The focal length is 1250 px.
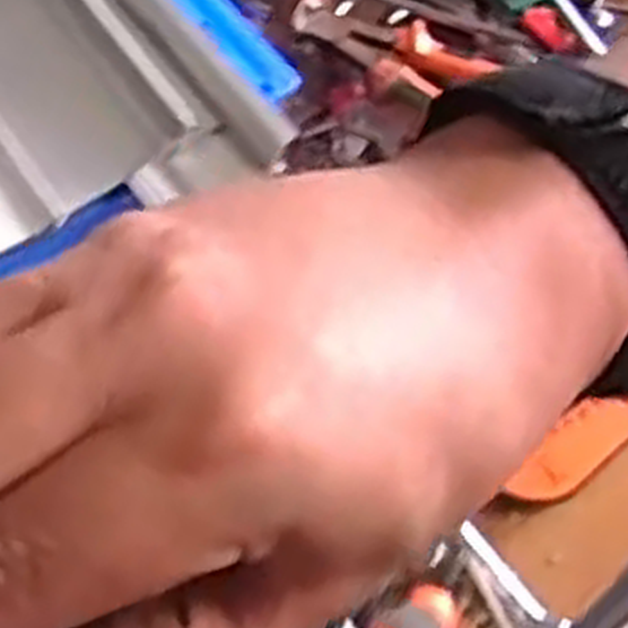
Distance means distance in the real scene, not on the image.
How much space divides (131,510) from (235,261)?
0.135 feet

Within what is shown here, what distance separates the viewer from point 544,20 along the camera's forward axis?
2.614ft

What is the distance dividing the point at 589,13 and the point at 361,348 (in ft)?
2.204

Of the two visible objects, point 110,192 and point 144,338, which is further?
point 110,192

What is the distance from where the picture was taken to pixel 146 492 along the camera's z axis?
0.181 metres

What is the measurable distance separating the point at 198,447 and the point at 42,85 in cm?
52.6

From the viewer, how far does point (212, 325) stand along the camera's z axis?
186 millimetres

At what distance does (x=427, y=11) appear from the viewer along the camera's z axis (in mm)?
814

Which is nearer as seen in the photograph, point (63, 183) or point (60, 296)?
point (60, 296)

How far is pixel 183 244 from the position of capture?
0.658 feet

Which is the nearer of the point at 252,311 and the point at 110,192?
the point at 252,311

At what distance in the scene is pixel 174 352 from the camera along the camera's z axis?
0.184 m

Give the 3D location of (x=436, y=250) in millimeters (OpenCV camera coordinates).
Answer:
(21, -11, 215)

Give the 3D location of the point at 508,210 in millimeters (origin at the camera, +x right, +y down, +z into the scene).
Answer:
(35, -19, 225)

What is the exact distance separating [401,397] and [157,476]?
0.039 metres

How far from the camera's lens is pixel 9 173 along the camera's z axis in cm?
64.7

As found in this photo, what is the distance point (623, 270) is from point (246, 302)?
0.247 ft

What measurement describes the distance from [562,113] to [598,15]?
62.8 centimetres

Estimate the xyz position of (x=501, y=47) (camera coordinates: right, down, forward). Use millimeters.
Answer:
(124, -175, 810)

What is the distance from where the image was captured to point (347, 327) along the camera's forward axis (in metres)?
0.195

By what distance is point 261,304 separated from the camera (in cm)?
19.1
